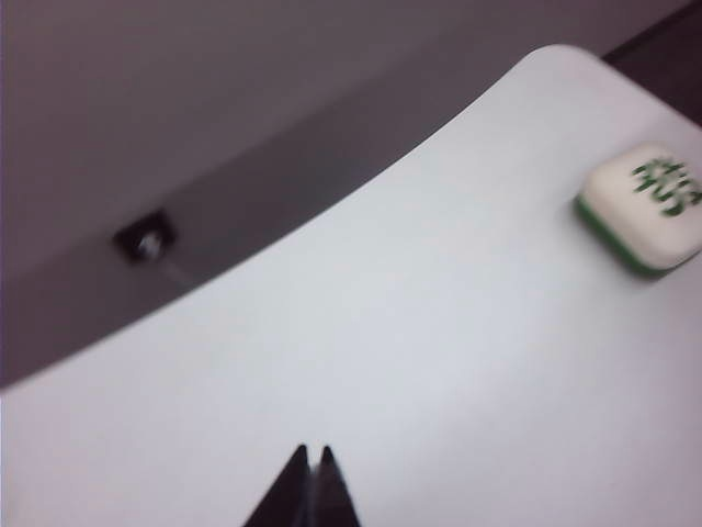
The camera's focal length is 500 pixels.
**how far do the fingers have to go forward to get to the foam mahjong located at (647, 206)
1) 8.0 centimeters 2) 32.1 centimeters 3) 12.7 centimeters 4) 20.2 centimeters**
2)

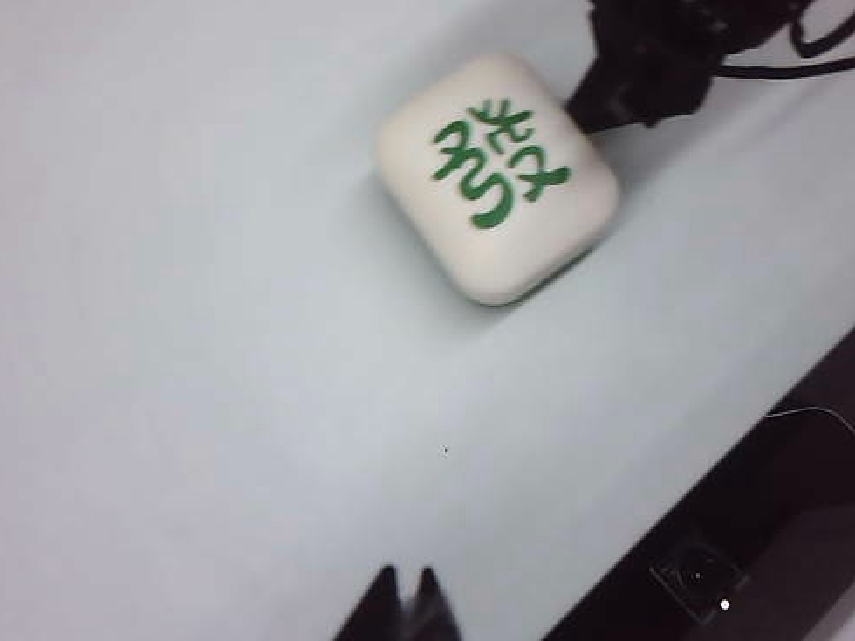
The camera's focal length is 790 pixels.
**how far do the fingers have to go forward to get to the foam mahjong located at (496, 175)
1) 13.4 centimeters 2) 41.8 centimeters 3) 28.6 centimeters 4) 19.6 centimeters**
3)

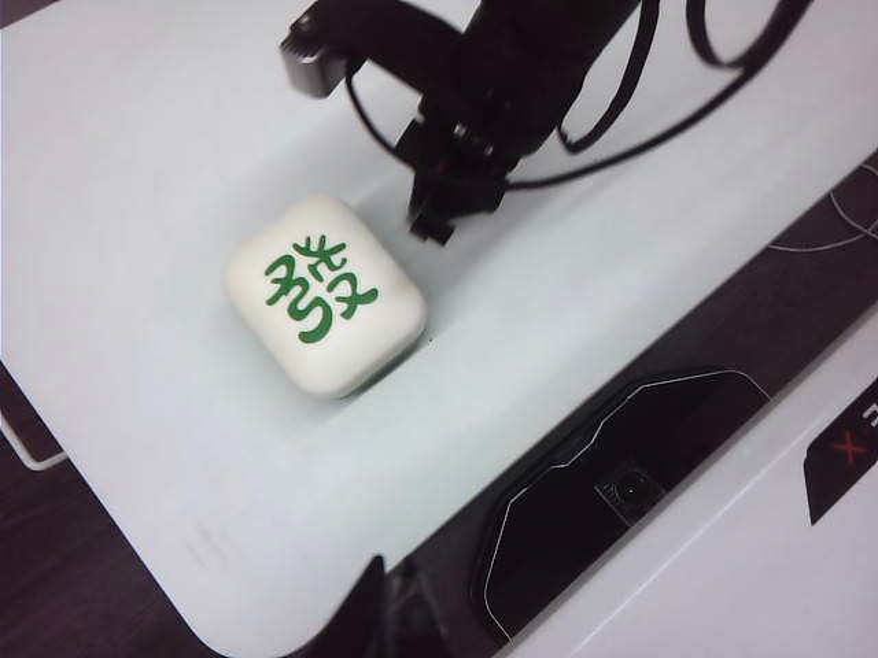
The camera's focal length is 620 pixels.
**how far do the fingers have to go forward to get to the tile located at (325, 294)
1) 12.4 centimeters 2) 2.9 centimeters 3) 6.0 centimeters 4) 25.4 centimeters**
4)

